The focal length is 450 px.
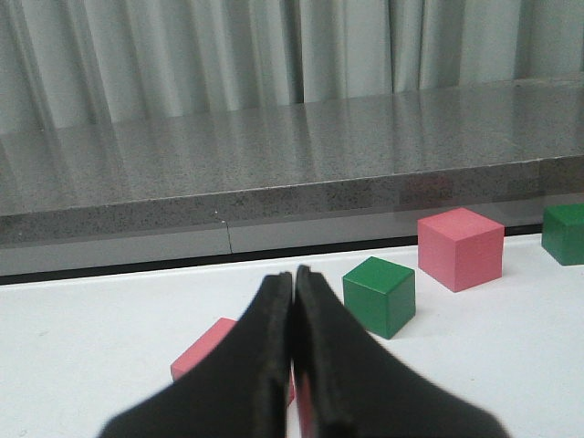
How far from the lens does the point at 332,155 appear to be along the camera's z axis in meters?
0.632

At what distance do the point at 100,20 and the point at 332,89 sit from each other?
58.0 centimetres

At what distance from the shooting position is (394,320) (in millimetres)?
403

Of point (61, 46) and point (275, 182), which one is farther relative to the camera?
point (61, 46)

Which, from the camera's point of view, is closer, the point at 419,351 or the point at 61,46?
the point at 419,351

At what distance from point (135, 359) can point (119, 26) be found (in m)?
0.925

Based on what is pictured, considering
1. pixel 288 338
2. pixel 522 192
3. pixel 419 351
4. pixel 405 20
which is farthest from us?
pixel 405 20

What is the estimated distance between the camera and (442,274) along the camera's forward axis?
1.537ft

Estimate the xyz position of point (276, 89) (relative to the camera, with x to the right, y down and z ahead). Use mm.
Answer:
(-43, -278, 1144)

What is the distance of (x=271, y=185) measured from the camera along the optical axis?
21.11 inches

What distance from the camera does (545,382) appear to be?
33.8cm

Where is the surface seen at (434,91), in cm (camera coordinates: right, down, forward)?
(33.7, -25.4, 106.8)

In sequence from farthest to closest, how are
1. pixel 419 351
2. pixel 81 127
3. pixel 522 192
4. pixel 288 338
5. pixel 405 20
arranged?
pixel 81 127, pixel 405 20, pixel 522 192, pixel 419 351, pixel 288 338

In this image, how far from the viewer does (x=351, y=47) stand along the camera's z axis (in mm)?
1094

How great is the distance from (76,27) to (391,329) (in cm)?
107.5

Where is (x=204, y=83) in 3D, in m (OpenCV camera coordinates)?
(-0.227, -0.298, 1.161)

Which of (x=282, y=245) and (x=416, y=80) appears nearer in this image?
(x=282, y=245)

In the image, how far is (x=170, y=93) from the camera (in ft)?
3.705

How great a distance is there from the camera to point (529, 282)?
1.500 feet

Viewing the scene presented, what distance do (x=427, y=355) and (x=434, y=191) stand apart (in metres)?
0.214

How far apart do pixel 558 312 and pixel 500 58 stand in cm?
87.2

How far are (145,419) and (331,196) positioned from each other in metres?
0.479

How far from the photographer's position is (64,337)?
0.463 metres
